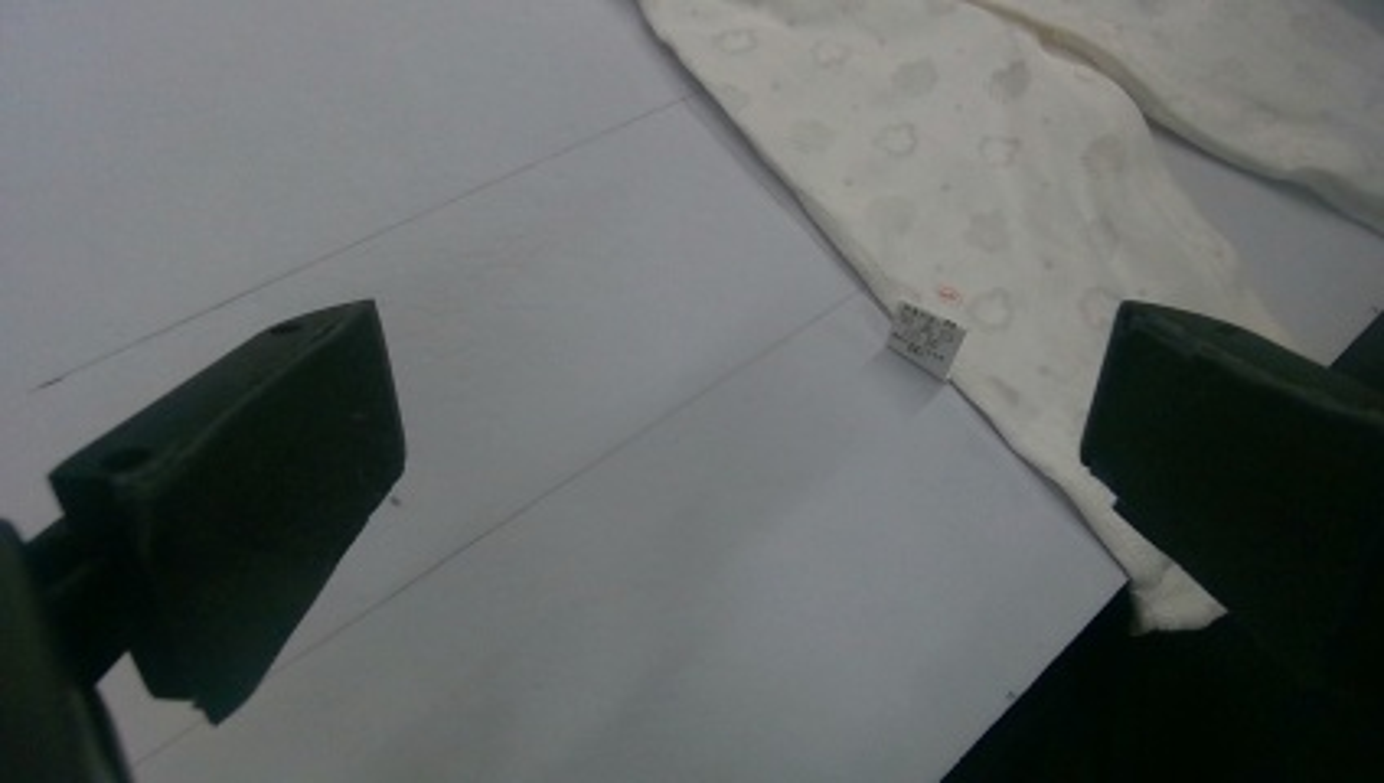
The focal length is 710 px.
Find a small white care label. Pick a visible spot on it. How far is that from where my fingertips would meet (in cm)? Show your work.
Where the fingertips would meet: pixel (723, 361), depth ≈ 10.8 cm
Small white care label: pixel (925, 337), depth ≈ 19.6 cm
Forward = object depth - fingertip depth = 19.6 - 10.8 = 8.8 cm
Right of the fingertips ≈ 6.0 cm
Down from the fingertips ≈ -1.0 cm
Distance = √(forward² + right² + down²) = √(8.8² + 6.0² + (-1.0)²) = 10.7 cm
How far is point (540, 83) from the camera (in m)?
0.237
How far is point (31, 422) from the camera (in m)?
0.165
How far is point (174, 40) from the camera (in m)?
0.223
